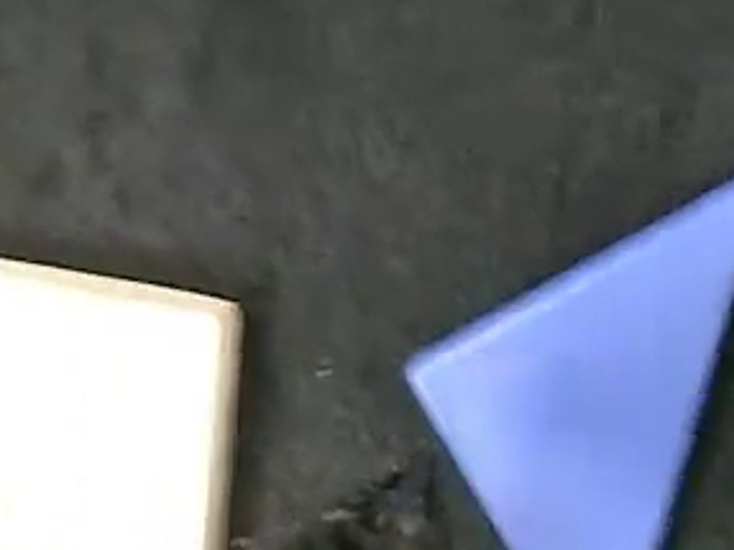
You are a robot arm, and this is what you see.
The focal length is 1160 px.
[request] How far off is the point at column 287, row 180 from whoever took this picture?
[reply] ~0.142 m.
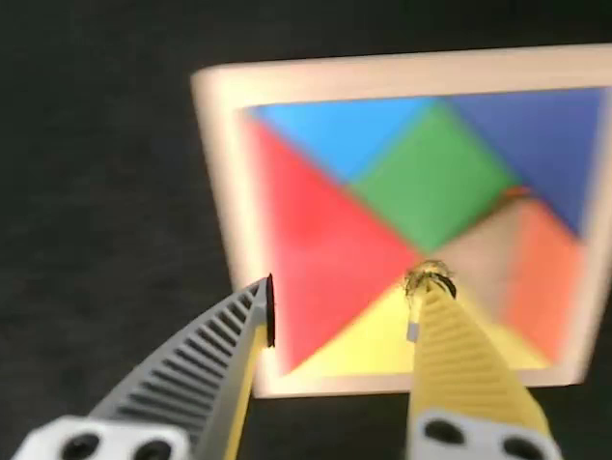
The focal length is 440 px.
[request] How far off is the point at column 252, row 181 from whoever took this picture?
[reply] ~0.128 m.
